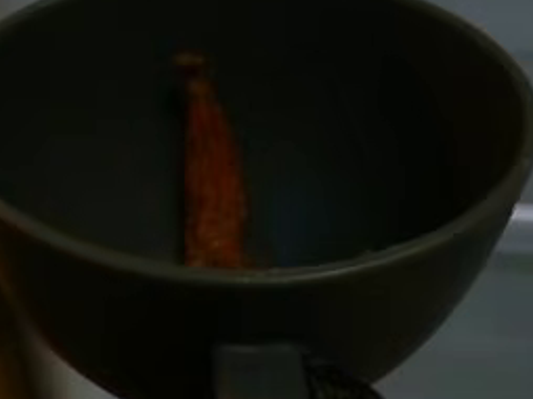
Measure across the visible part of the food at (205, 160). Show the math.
Actual size ≈ 1.1 cm
Edge pixels: (186, 162), (239, 159)
Size in the image = √((239 − 186)² + (162 − 159)²) = 53 px
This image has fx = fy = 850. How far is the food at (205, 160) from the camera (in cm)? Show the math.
Depth = focal length × actual size / size in the image = 850 × 1.1 / 53 = 17.6 cm
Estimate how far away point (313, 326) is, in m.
0.106
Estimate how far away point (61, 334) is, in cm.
12.1
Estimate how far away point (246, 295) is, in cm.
10.0
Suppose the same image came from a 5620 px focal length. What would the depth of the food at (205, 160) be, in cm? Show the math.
Depth = focal length × actual size / size in the image = 5620 × 1.1 / 53 = 116.6 cm
